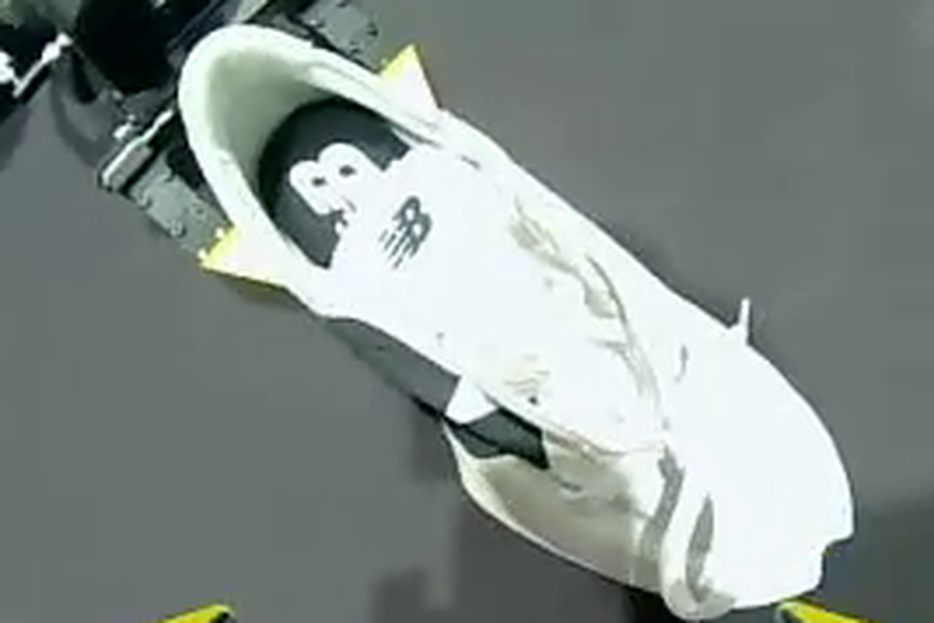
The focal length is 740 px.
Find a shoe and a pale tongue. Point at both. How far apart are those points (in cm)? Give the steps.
Shoe: at (617, 425), depth ≈ 22.2 cm
Pale tongue: at (432, 264), depth ≈ 22.3 cm
Gap across the image ≈ 7.4 cm
Depth gap = 22.3 − 22.2 = 0.1 cm
Distance = √(gap across the image² + depth gap²) = √(7.4² + 0.1²) = 7.4 cm
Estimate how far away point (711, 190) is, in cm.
31.6
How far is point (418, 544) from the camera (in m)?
0.308
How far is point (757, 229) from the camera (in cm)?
31.3
